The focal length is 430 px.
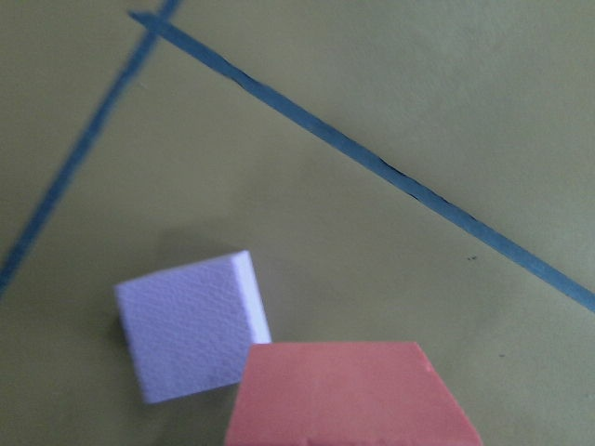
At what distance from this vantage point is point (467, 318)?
11.59 inches

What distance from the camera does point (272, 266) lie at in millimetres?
294

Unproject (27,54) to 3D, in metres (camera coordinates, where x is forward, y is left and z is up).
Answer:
(0.293, 0.186, 0.115)

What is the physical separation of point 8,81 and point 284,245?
220mm

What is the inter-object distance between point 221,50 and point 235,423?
23.2cm

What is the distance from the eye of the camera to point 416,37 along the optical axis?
293mm

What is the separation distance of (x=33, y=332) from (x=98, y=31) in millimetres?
211

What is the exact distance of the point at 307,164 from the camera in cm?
29.2

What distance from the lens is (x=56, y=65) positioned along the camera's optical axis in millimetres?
293

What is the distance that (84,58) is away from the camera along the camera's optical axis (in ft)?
0.960

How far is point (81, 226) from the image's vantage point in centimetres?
29.3

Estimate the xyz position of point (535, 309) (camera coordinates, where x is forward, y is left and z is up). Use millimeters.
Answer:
(294, -162, -61)

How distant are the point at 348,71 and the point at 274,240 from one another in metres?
0.126

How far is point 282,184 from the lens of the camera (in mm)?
293

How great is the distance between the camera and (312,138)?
0.292 m

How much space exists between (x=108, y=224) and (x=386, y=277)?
19.3cm

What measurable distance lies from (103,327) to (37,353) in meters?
0.049

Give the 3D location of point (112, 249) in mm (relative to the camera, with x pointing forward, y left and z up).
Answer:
(293, 127, -19)
